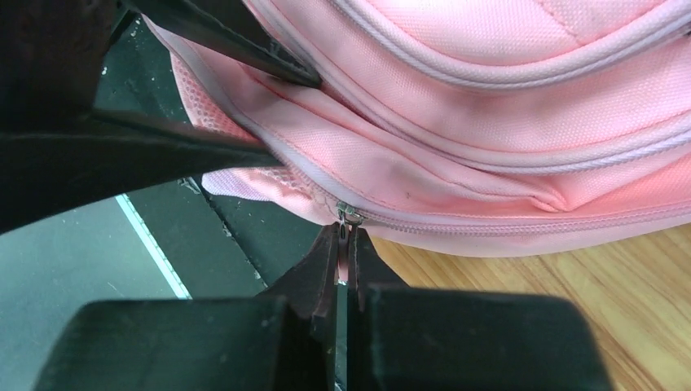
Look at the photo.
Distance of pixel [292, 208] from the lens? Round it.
That's 16 centimeters.

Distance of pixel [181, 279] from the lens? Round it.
That's 24 centimeters.

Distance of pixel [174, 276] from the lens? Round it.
That's 25 centimeters.

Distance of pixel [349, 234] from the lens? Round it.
That's 13 centimeters.

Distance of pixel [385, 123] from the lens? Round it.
That's 13 centimeters.

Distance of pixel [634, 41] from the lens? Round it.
That's 9 centimeters.

